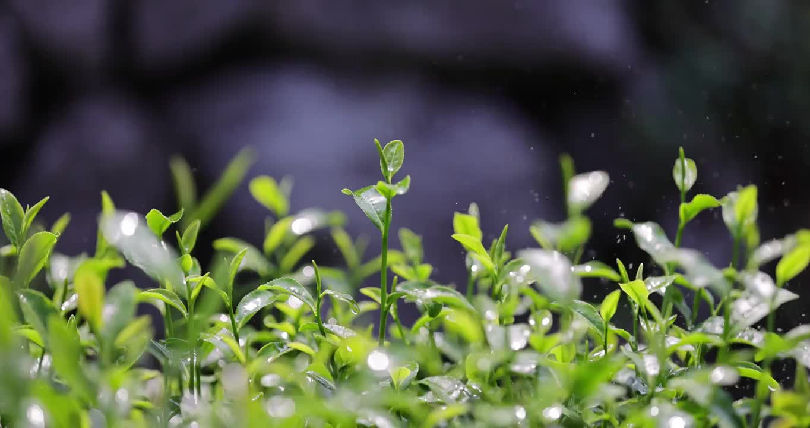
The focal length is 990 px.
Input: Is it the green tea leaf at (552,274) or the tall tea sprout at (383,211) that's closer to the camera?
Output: That's the green tea leaf.
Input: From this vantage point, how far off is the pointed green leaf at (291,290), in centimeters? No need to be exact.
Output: The camera is 46 cm from the pointed green leaf at (291,290).
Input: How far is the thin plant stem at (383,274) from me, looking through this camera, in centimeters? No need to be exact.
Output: About 46 cm from the camera.
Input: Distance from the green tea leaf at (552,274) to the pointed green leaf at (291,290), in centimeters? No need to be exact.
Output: About 13 cm, straight-line.
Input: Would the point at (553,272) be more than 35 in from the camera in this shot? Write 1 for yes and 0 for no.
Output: 0
